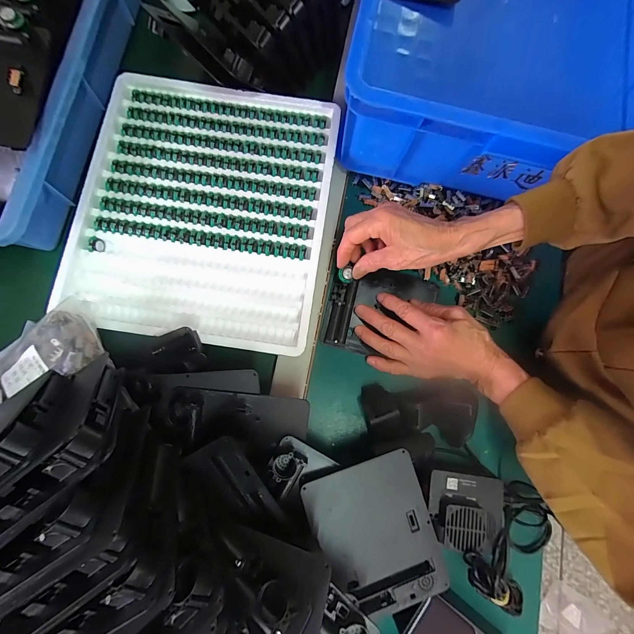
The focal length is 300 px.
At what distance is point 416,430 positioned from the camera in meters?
0.334

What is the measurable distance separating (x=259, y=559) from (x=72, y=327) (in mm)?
275

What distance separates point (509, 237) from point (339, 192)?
20.9cm

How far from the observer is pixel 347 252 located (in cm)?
33.9

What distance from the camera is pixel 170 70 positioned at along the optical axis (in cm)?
46.6

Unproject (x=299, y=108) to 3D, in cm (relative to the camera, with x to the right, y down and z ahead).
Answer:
(-2.3, -26.5, 38.4)

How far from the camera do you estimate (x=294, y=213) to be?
1.193 ft

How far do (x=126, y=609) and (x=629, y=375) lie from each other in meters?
0.370

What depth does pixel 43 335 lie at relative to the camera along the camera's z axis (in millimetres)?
298

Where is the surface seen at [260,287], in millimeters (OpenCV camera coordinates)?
(-68, -35, 362)

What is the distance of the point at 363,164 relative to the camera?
391 mm

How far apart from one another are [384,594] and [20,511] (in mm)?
303

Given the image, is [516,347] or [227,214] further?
[516,347]

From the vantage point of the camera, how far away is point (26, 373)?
294mm

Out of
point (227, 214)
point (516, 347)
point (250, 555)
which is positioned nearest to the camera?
point (250, 555)

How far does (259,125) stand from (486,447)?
483 mm

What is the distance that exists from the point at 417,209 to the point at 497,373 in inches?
8.49

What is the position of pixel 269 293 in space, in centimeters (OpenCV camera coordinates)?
(-5.7, -2.8, 36.3)

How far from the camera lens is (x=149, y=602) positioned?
0.579 ft

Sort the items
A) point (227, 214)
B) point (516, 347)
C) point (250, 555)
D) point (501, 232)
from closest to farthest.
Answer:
point (250, 555) < point (501, 232) < point (227, 214) < point (516, 347)

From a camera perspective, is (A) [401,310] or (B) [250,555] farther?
(A) [401,310]

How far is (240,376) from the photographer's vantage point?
29.1 centimetres

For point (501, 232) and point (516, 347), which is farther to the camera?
point (516, 347)
